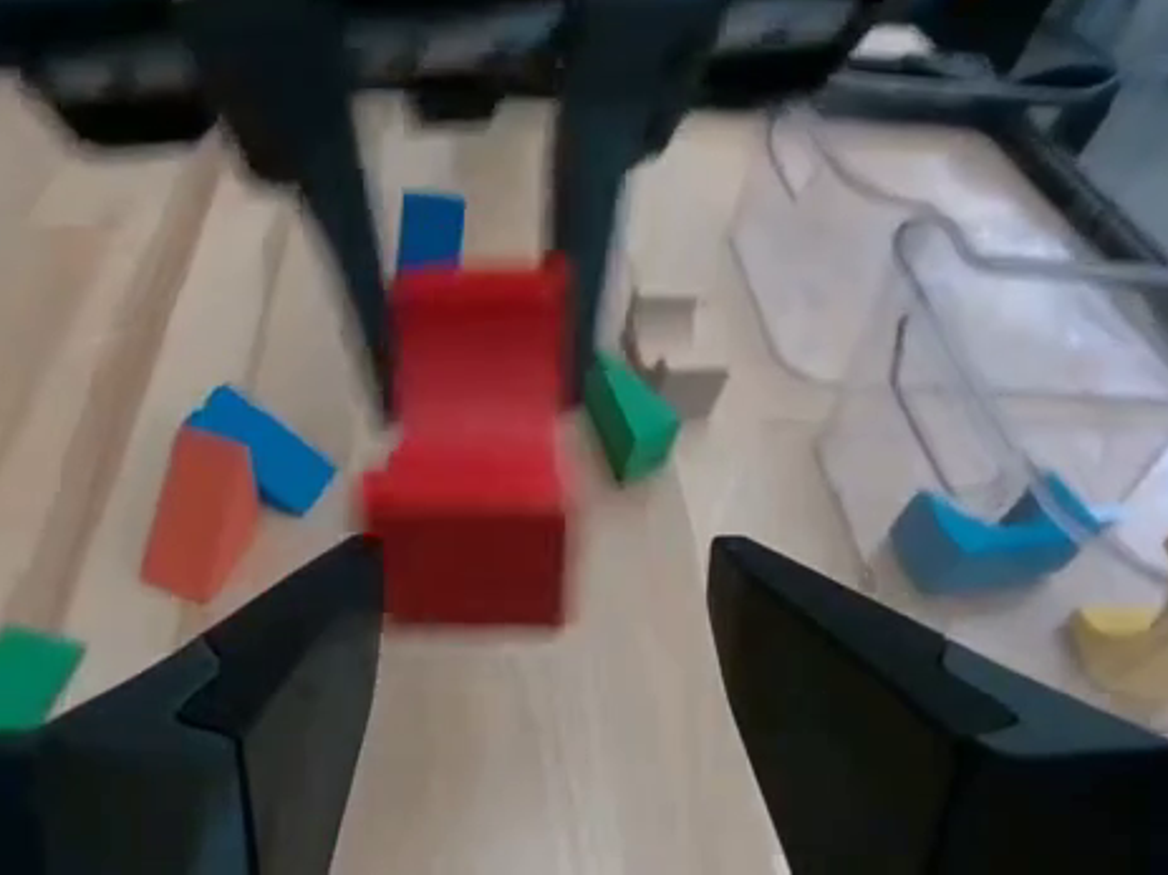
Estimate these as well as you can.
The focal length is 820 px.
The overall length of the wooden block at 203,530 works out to 5.9 cm.
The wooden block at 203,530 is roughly 3.4 cm across.
